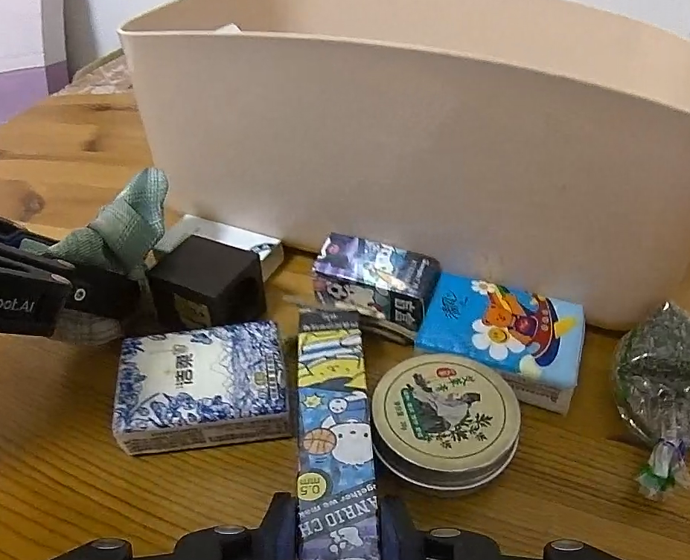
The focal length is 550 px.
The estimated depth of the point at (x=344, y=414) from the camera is 16.8 centimetres.
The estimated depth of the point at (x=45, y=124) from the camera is 47.3 centimetres.
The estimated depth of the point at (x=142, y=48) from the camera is 22.7 centimetres.
